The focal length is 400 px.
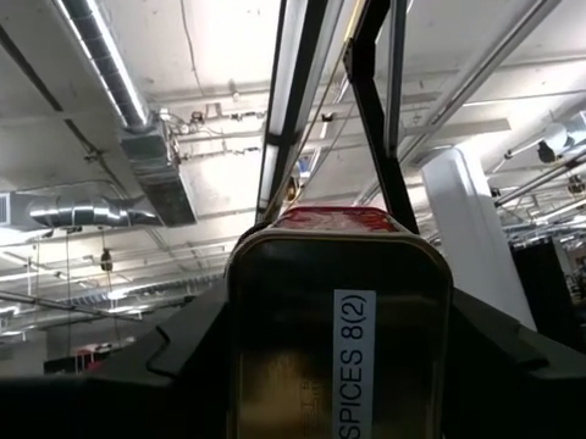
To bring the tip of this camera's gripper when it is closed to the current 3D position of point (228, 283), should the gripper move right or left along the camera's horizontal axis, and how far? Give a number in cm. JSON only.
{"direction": "left", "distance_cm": 2.2}

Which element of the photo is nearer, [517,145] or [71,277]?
[517,145]

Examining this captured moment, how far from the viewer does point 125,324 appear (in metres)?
5.582

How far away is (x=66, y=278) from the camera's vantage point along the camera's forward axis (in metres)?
5.034

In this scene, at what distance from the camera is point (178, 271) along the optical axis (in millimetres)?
5704

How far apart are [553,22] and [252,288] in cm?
337.4

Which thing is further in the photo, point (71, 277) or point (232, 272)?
point (71, 277)

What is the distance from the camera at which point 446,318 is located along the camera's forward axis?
8.2cm

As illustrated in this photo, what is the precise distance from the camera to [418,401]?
0.083m

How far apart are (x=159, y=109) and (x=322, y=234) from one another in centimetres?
297.8

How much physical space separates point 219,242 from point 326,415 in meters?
5.327

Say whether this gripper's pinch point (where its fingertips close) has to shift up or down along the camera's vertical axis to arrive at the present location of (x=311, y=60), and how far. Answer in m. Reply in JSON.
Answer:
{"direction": "up", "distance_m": 0.419}

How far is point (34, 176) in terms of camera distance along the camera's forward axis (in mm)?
3297

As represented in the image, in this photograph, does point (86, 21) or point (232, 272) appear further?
point (86, 21)

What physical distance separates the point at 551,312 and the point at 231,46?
3.882 metres

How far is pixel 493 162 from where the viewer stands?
15.278 ft

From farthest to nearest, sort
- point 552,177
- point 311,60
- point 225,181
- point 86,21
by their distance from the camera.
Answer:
point 552,177
point 225,181
point 86,21
point 311,60

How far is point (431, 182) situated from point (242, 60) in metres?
2.163

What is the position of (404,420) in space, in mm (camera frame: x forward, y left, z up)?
(83, -24, -43)

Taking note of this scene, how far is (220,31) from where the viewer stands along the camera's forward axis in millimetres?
2276

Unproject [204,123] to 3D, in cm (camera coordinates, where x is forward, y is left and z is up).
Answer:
(303.4, 68.1, 73.6)

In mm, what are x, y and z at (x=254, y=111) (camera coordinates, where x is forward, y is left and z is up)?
(3008, 293, 820)

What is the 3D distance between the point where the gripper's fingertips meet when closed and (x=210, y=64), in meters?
2.643

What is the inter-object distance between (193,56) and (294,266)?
8.592 ft

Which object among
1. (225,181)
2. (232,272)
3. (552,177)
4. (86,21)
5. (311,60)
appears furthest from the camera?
(552,177)

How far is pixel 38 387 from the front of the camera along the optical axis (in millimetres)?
35

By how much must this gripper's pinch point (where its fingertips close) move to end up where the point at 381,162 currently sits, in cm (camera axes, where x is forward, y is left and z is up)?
(47.2, -12.1, 10.3)
